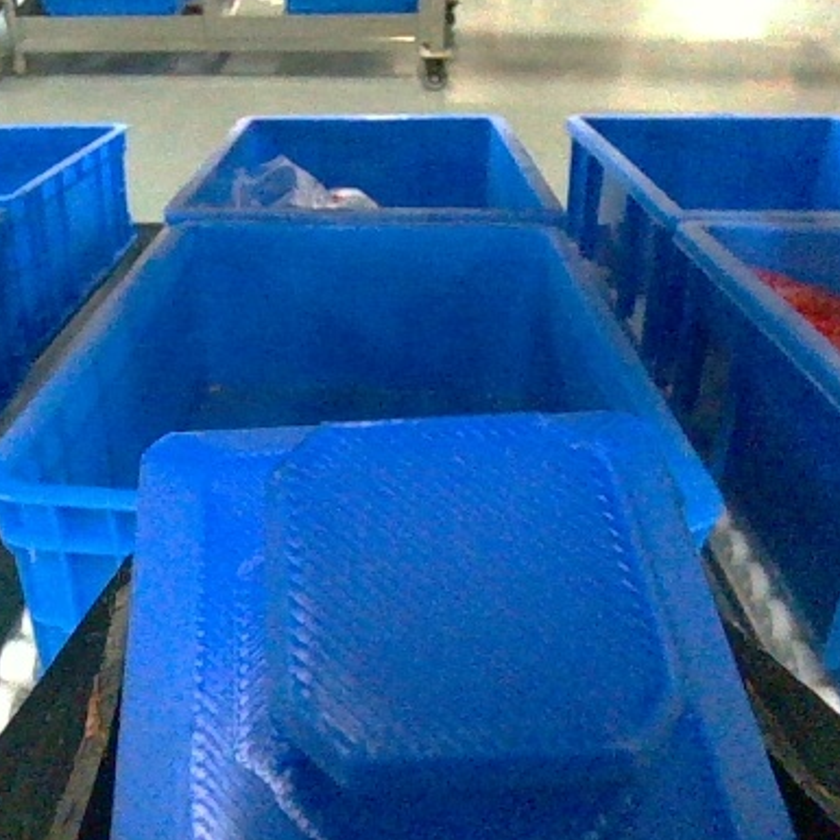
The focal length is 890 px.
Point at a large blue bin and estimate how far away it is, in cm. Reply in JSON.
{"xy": [352, 581], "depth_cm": 6.2}
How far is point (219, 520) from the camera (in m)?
0.067
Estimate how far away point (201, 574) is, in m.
0.066
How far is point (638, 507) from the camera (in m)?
0.067
